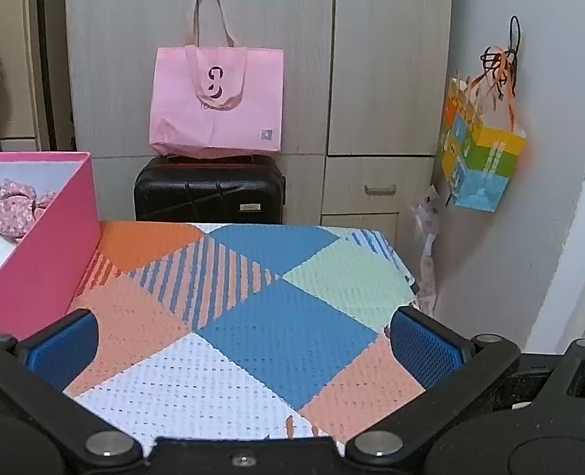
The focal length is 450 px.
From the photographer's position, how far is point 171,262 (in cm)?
48.6

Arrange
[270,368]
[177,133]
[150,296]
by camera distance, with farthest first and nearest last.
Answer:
[177,133]
[150,296]
[270,368]

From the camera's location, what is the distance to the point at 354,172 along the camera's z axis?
51.59 inches

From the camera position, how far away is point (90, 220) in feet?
1.536

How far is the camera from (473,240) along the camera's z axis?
1109 millimetres

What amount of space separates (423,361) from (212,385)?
0.256 m

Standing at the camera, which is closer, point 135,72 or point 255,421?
point 255,421

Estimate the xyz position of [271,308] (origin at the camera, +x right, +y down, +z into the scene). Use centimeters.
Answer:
(-2.0, 6.8, 43.1)

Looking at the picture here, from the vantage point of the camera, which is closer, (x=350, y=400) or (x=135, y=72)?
(x=350, y=400)

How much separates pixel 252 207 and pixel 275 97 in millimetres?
266

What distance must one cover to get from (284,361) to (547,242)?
65.3 cm

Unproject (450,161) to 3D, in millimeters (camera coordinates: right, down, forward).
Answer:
(366, -170, 999)

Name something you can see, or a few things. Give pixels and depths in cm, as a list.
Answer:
- box [30,274]: 30.8 cm
- pink tote bag [216,104]: 103.4 cm
- cloth [250,310]: 42.6 cm
- colourful gift bag [482,158]: 86.8 cm
- bow [15,205]: 37.2 cm
- black suitcase [210,191]: 102.7 cm

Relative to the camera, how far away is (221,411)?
31.8 cm

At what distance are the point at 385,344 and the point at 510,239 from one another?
26.10 inches

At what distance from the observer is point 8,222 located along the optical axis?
358mm

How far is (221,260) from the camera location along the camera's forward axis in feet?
1.644

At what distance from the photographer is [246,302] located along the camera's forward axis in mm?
435
